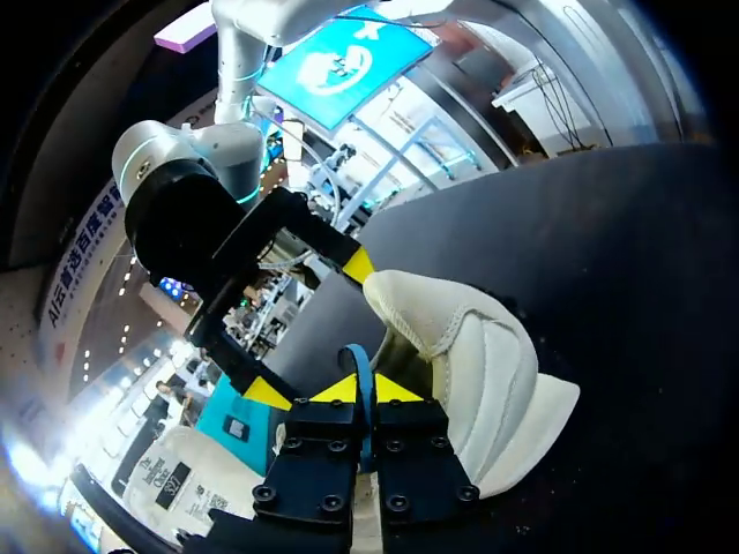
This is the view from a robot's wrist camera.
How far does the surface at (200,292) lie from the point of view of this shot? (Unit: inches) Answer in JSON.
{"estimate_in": 5.7}
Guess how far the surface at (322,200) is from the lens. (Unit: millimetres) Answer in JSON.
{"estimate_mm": 2794}
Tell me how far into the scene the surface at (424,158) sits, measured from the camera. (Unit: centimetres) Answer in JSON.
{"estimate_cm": 304.9}
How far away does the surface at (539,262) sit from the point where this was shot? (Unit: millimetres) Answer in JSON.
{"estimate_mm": 172}
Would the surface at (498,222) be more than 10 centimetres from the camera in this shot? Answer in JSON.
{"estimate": true}
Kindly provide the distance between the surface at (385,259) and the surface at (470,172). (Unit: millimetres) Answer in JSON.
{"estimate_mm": 2410}
